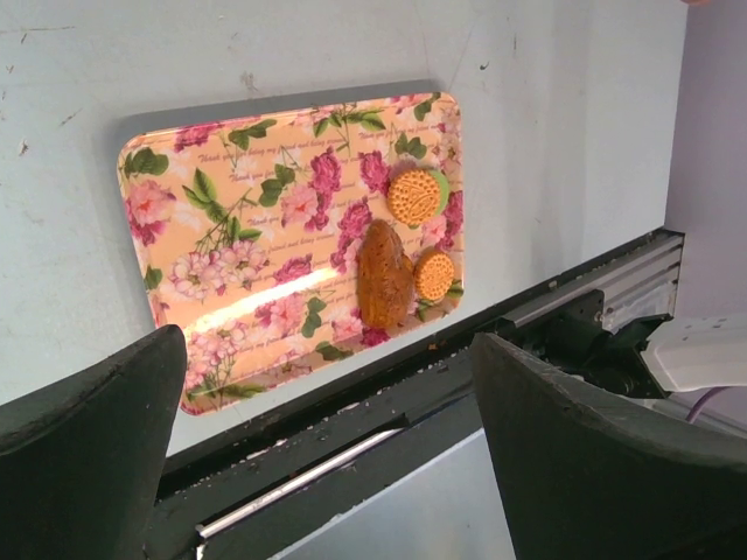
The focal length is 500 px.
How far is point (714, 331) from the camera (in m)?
0.437
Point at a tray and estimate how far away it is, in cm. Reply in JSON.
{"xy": [253, 193], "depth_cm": 37.6}
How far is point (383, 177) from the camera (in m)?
0.435
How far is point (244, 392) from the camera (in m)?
0.406
